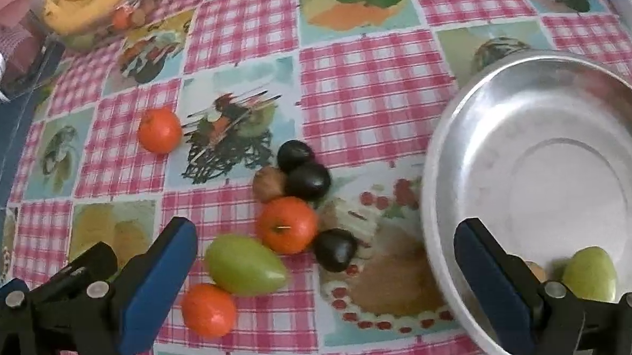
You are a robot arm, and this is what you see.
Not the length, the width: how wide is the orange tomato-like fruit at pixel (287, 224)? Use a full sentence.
The orange tomato-like fruit at pixel (287, 224) is roughly 3.5 cm across.
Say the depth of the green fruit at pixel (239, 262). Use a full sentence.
Relative to the camera, the green fruit at pixel (239, 262) sits at a depth of 17.2 cm.
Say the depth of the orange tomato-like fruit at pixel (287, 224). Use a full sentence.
The orange tomato-like fruit at pixel (287, 224) lies at roughly 18.5 cm from the camera.
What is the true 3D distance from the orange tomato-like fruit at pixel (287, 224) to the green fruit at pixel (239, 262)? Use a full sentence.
The distance separating the orange tomato-like fruit at pixel (287, 224) and the green fruit at pixel (239, 262) is roughly 3.6 cm.
